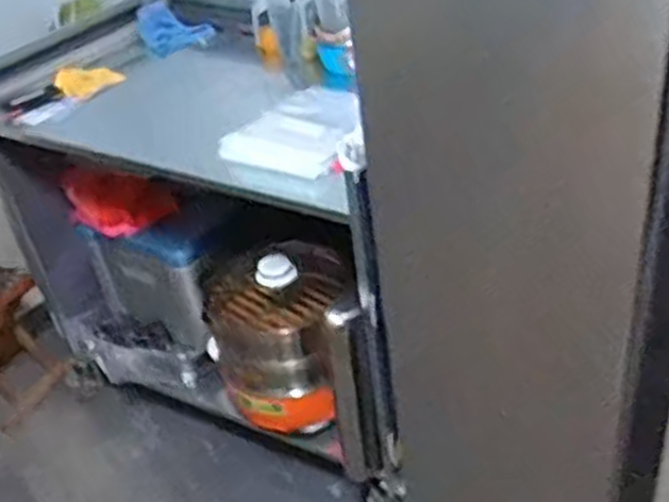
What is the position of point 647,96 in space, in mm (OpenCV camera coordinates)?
(357, -176, 889)

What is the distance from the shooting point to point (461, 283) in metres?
1.232

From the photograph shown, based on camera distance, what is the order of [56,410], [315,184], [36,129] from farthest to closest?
[56,410] > [36,129] > [315,184]

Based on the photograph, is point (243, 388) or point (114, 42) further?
point (114, 42)

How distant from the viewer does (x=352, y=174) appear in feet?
4.034

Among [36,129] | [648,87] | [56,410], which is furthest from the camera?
[56,410]

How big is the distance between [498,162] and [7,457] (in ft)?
4.831

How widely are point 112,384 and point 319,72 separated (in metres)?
0.947

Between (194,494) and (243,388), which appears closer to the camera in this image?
(243,388)

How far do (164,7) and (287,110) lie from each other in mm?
654

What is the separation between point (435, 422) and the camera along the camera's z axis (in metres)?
1.436

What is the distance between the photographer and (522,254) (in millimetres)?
1151

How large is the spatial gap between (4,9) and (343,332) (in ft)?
4.714

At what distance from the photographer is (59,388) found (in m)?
2.107

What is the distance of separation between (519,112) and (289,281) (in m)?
0.708

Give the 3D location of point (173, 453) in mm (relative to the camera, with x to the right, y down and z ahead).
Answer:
(-381, 489, 1934)

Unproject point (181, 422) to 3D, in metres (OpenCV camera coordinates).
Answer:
(-0.369, 0.423, 1.974)

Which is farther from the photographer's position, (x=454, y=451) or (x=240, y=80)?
(x=240, y=80)

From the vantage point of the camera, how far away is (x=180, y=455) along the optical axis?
1922 millimetres

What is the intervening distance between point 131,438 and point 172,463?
136 millimetres

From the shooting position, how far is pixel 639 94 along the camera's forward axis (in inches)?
35.26

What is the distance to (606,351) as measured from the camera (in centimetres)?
114.9

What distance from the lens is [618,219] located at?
1.018 meters
